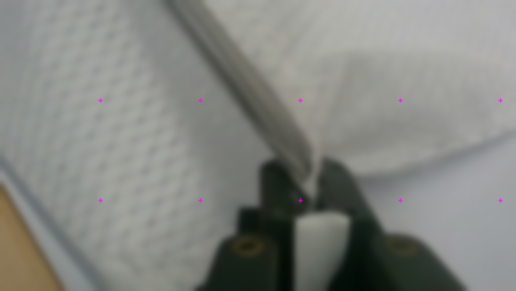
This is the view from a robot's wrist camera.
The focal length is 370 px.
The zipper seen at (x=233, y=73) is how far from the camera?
10.3 cm.
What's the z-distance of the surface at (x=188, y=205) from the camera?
12.3 cm.
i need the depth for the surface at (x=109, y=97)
13.6 cm.
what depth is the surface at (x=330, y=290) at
7.8 cm.
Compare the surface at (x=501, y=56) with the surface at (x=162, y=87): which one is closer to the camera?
The surface at (x=162, y=87).
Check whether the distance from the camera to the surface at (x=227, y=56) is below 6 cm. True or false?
False.
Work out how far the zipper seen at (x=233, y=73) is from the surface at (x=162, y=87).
4.2 cm.
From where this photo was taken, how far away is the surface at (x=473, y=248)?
14.1 cm.
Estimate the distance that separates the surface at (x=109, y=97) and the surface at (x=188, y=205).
5.0 cm.
